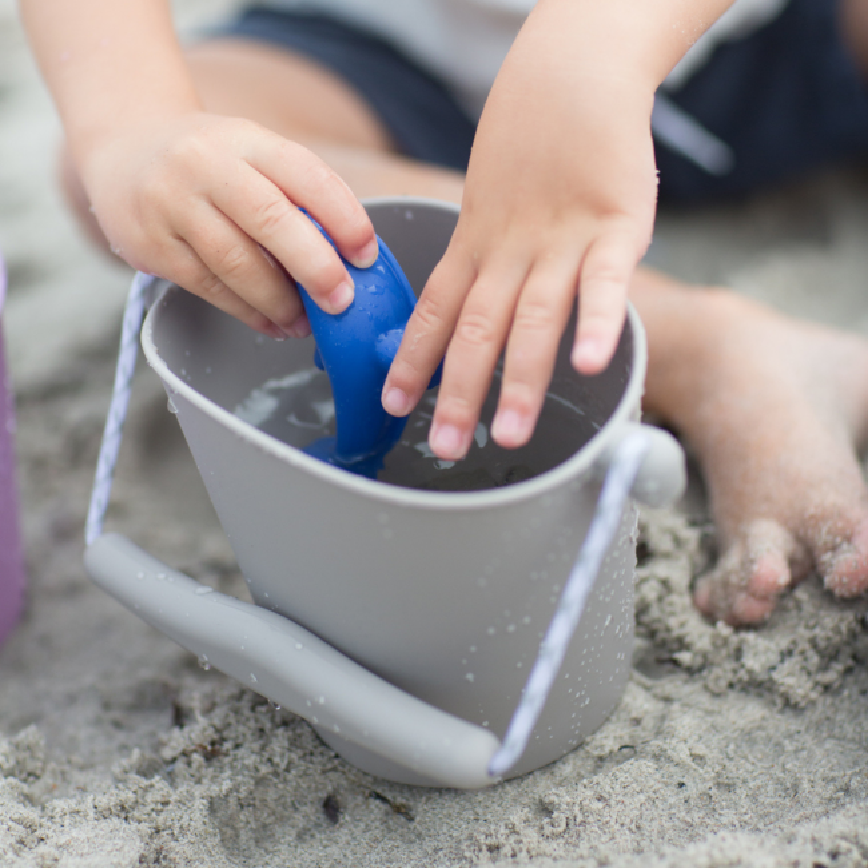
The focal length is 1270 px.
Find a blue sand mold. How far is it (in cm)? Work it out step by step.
Location: (362, 362)
Edge pixels: (354, 472), (378, 237)
Apparent span = √((378 - 354)² + (472 - 237)²) = 236 px
Physical span ≈ 8.1 cm
Depth = focal length · physical span / apparent span = 1270 · 8.1 / 236 = 43.6 cm
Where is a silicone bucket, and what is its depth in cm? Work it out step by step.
Location: (398, 556)
Edge pixels: (150, 363), (626, 668)
Apparent span = √((626 - 150)² + (668 - 363)²) = 565 px
Physical span ≈ 18.0 cm
Depth = focal length · physical span / apparent span = 1270 · 18.0 / 565 = 40.5 cm
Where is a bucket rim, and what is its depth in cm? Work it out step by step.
Location: (395, 490)
Edge pixels: (160, 378), (614, 442)
Apparent span = √((614 - 160)² + (442 - 378)²) = 458 px
Physical span ≈ 13.2 cm
Depth = focal length · physical span / apparent span = 1270 · 13.2 / 458 = 36.6 cm
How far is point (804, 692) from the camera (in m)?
0.474
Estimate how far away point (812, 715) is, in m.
0.471
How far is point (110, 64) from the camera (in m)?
0.492
